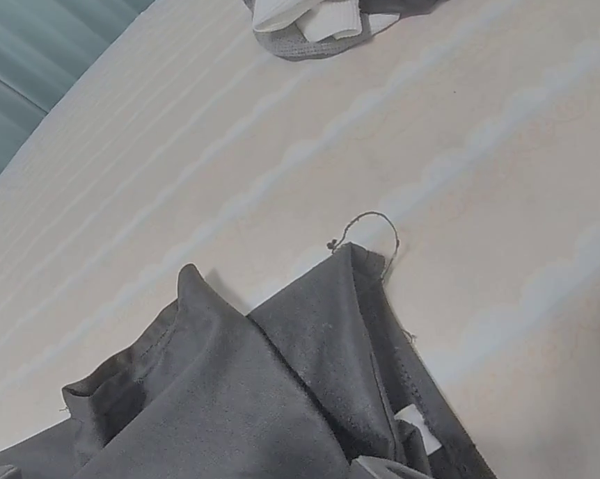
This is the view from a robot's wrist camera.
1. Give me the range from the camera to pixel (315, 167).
Around 23.0 cm.
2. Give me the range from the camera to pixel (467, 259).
Around 15.9 cm.
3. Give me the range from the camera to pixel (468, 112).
Around 19.8 cm.
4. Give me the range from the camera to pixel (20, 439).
Around 22.7 cm.
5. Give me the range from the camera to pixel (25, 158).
Around 85.3 cm.
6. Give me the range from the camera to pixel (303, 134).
Around 25.1 cm.
